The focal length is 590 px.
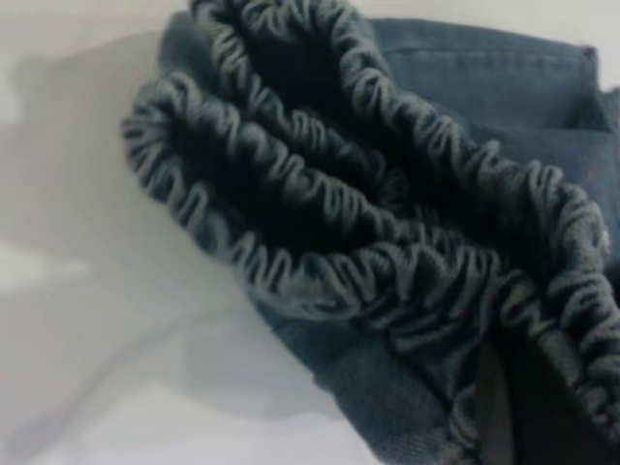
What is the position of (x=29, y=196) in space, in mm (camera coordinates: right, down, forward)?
(-99, -15, 207)

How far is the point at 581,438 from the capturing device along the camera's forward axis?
0.290 feet

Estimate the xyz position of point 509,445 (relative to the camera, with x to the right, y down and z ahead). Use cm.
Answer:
(2.8, 3.0, 8.8)

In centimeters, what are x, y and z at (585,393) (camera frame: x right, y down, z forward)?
(4.5, 2.6, 10.0)

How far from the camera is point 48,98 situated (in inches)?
8.33

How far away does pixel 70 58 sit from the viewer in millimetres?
214

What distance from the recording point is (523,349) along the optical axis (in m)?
0.115

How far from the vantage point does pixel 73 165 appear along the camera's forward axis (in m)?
0.214

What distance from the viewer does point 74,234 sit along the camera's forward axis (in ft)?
0.700

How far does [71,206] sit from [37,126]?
3.0 centimetres

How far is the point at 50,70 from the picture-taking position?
0.703ft

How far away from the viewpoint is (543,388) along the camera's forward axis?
3.99 inches

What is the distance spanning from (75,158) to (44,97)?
0.023m

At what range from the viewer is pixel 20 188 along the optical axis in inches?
8.09

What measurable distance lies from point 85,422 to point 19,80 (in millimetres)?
121

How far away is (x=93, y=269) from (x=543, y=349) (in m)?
0.158
